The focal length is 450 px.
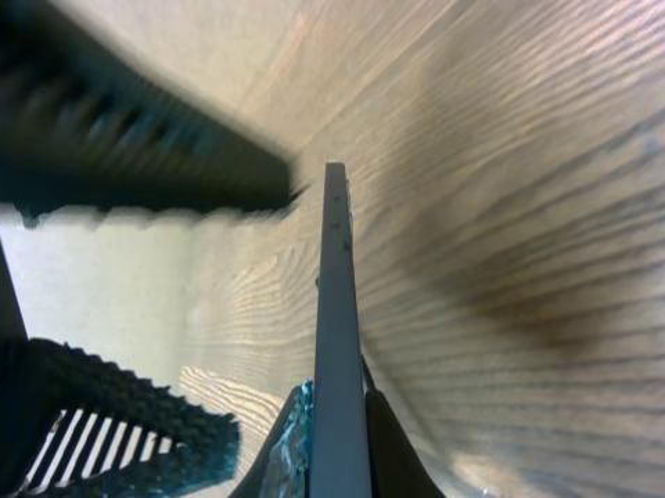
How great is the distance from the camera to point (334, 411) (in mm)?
74

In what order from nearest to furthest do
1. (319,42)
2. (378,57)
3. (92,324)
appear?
(378,57) < (319,42) < (92,324)

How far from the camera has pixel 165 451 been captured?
12.8 cm

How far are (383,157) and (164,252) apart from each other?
2.316 feet

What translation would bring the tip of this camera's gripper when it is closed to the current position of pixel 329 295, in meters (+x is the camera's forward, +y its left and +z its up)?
(0.010, 0.005, 0.024)

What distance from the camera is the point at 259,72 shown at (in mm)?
577

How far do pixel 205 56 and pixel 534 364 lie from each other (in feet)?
1.780

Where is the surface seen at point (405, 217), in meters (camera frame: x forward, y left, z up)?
(0.239, -0.039, 0.017)

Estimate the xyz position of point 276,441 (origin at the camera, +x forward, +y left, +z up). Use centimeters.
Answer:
(7.0, 0.9, -3.0)

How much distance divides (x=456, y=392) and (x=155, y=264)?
77.8 centimetres

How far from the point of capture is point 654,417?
0.118 m

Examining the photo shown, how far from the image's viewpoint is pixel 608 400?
130mm

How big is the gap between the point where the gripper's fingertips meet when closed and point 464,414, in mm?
106

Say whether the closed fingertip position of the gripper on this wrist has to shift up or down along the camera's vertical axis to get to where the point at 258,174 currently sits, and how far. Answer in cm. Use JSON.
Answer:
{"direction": "up", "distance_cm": 4.6}

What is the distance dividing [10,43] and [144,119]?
0.086 feet

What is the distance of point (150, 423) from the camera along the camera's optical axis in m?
0.134

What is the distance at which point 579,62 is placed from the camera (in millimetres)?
155

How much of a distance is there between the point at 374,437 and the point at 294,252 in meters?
0.312

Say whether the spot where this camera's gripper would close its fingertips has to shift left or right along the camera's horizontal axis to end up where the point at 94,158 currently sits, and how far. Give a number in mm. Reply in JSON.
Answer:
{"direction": "left", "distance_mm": 37}

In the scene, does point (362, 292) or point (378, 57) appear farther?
point (378, 57)

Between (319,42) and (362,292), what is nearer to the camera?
(362,292)

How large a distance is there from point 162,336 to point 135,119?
83.2 centimetres

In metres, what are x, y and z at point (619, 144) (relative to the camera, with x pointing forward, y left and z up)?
(0.138, -0.091, 0.033)

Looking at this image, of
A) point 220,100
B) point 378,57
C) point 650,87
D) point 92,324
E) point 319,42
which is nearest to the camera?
point 650,87

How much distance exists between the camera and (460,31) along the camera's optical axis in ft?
0.720

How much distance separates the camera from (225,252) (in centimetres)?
61.1

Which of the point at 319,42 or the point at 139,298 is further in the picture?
the point at 139,298
